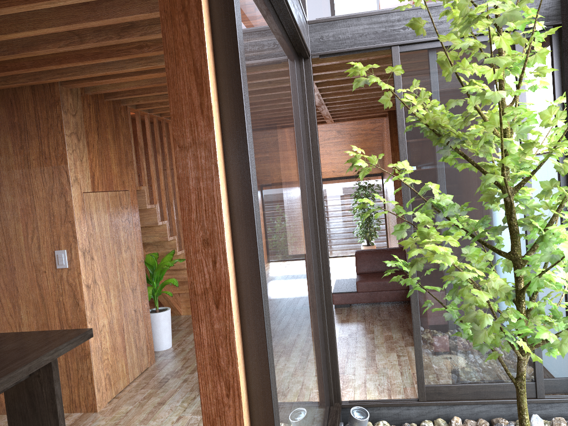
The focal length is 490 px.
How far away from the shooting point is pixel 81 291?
343 centimetres

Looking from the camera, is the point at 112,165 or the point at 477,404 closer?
the point at 477,404

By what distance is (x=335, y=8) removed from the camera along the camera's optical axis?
3.09 metres

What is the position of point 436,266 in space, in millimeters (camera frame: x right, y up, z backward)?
(915, -322, -3121)

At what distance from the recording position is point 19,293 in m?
3.50

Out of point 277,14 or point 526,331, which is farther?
point 277,14

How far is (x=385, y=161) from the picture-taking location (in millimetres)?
8067

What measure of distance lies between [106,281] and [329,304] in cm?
174

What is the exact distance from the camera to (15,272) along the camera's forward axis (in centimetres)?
349

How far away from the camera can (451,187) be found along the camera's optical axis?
307 cm

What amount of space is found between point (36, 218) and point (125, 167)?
93 cm

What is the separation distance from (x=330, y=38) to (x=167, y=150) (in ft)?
8.82

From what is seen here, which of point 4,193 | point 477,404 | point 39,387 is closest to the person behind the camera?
point 39,387

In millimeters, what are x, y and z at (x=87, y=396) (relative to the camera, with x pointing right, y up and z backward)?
(-1451, -1279, -3485)

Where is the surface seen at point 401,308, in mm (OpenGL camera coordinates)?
(1221, -1031, -5495)

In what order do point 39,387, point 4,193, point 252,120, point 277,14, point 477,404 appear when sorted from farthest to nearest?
point 4,193, point 477,404, point 39,387, point 277,14, point 252,120

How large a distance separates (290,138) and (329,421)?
1.76 metres

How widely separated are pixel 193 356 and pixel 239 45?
3.84 m

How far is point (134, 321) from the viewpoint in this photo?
413cm

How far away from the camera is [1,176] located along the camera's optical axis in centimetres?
345

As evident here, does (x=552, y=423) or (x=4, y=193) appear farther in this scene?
(x=4, y=193)

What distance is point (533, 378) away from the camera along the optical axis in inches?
122

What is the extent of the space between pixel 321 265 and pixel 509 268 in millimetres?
1230
